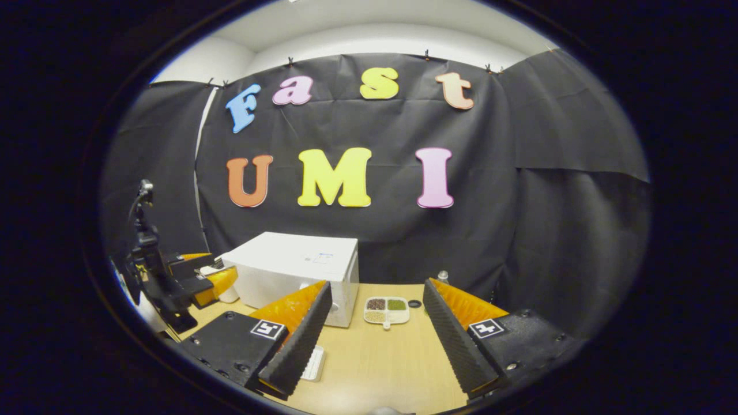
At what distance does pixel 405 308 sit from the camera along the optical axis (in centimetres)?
56.4

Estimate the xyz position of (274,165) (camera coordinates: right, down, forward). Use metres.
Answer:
(-0.490, -0.268, 0.825)

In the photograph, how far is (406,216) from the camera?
2.709 ft

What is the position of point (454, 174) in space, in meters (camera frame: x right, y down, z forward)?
(0.381, -0.192, 0.768)

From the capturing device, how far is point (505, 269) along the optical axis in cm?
76.3

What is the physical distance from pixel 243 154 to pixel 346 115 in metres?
0.621

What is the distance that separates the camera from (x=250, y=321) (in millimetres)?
65

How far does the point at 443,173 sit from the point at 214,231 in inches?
55.24

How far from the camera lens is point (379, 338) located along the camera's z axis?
43.3cm

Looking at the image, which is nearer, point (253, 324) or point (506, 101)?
point (253, 324)

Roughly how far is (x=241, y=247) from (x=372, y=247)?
1.883ft

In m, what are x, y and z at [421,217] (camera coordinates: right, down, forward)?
(0.228, 0.028, 0.816)

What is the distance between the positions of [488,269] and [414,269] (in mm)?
419

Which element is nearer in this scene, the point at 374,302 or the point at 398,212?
the point at 374,302

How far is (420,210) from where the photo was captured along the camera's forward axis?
81.7 cm

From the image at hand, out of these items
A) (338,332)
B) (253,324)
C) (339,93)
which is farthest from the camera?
(339,93)

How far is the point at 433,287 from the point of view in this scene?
129 millimetres

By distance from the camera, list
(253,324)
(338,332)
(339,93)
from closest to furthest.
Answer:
(253,324), (338,332), (339,93)

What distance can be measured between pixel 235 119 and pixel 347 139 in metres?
0.775

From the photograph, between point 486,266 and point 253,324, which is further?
point 486,266

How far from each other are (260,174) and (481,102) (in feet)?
4.091

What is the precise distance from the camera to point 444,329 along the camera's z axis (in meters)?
0.086

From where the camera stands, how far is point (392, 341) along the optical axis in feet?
1.373
